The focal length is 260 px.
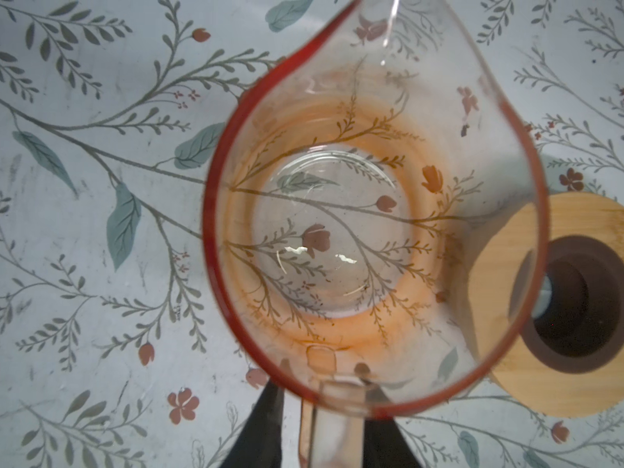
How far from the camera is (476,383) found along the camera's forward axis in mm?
146

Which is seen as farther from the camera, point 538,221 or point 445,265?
point 445,265

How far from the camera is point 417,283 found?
14.4cm

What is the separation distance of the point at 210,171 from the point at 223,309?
6.7cm

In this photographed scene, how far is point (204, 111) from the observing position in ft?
0.454

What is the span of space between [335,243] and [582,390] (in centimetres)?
13.5

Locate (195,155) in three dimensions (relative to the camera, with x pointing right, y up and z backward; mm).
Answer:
(-60, 38, -138)

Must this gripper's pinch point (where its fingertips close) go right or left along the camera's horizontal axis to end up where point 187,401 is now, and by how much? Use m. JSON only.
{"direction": "left", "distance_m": 0.066}

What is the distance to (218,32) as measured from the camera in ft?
0.455

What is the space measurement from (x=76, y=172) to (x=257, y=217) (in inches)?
3.64

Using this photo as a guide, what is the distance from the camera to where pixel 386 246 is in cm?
14.3

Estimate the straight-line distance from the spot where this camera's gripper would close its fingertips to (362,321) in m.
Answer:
0.055

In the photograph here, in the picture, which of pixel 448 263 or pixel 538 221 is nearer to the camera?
pixel 538 221

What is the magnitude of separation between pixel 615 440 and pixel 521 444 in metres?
0.059

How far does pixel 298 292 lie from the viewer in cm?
14.0

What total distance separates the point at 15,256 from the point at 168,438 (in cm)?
11.5

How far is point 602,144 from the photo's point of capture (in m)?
0.149

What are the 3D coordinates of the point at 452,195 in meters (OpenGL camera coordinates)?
(0.078, 0.020, -0.144)

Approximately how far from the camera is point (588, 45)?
0.149 meters

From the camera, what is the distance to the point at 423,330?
0.469 ft

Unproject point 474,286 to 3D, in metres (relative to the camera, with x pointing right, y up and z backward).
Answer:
(0.075, -0.023, -0.119)

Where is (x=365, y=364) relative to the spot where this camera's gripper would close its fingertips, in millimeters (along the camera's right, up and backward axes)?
(28, -14, -47)

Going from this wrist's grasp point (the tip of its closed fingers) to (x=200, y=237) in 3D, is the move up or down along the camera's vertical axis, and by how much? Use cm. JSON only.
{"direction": "up", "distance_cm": 4.9}

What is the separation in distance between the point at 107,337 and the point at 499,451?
0.220 meters

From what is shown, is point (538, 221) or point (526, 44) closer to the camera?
point (538, 221)
